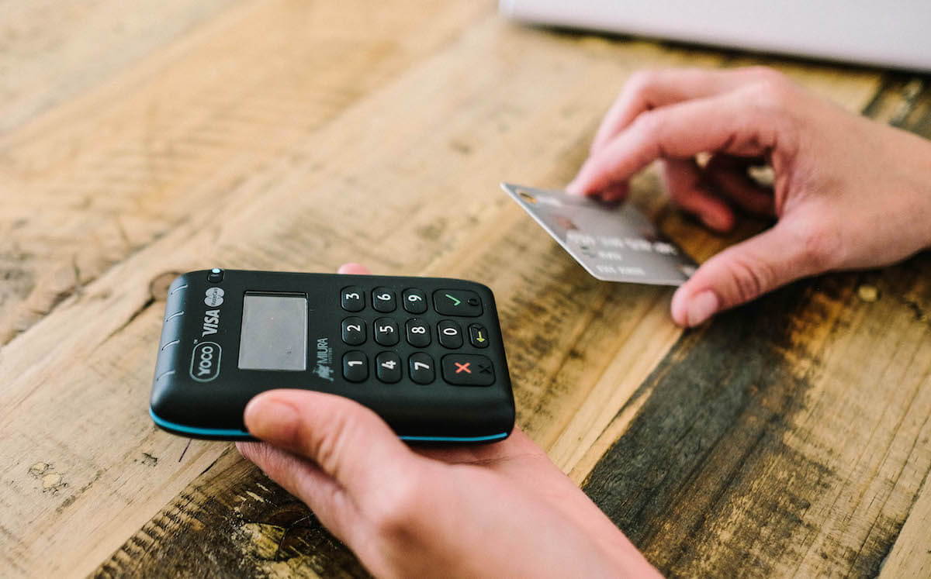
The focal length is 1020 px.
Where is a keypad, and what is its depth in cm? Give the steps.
Location: (414, 338)
Edges: (341, 327), (487, 346)
Span in pixels = √((487 - 341)² + (346 - 327)²) = 147 px
Physical span ≈ 4.3 cm
Depth = focal length · physical span / span in pixels = 1020 · 4.3 / 147 = 29.8 cm
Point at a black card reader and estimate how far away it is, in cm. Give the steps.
Location: (333, 352)
Edges: (160, 343), (507, 363)
Span in pixels = √((507 - 160)² + (363 - 343)²) = 348 px
Physical span ≈ 9.8 cm
Depth = focal length · physical span / span in pixels = 1020 · 9.8 / 348 = 28.7 cm
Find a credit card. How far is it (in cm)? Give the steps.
Location: (605, 237)
Edges: (501, 185), (689, 277)
Span in pixels = √((689 - 501)² + (277 - 185)²) = 209 px
Physical span ≈ 7.3 cm
Depth = focal length · physical span / span in pixels = 1020 · 7.3 / 209 = 35.6 cm
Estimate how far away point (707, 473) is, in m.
0.31
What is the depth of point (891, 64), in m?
0.46
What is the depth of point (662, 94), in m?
0.40
